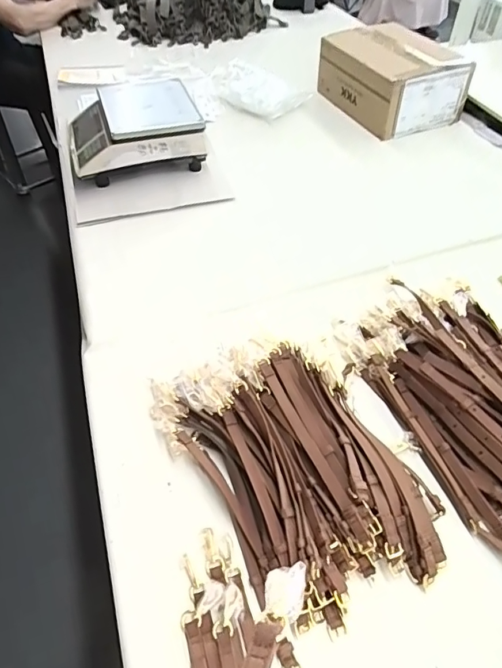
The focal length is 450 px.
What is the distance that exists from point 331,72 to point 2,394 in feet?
5.116

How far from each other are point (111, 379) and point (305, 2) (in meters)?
1.687

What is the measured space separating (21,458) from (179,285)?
3.848 feet

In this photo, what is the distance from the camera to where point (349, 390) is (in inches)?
28.98

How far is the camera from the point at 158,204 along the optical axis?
3.355ft

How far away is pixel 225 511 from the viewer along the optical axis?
2.005 ft

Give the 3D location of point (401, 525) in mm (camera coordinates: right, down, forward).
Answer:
(188, 240, 566)

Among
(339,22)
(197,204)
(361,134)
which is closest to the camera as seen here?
(197,204)

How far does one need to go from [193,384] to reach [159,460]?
0.129 metres

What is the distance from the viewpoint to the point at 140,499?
63.1 cm

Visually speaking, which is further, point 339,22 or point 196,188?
point 339,22

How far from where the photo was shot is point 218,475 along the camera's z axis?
2.078ft

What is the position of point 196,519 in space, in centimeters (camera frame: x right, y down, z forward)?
(-7.3, 24.9, 60.8)

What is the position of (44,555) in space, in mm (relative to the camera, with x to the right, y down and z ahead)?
(-808, 867, 1777)

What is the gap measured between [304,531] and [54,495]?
1570 mm

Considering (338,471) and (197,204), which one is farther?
(197,204)

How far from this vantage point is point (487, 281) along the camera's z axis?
874mm

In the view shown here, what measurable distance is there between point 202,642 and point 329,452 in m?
0.268

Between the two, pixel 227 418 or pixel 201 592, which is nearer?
pixel 201 592

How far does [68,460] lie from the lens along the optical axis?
5.942 ft

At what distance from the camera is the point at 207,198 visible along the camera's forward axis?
1.052 m

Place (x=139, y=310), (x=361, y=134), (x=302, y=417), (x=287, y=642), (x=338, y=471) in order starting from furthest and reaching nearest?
1. (x=361, y=134)
2. (x=139, y=310)
3. (x=302, y=417)
4. (x=338, y=471)
5. (x=287, y=642)

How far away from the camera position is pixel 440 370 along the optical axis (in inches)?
27.05
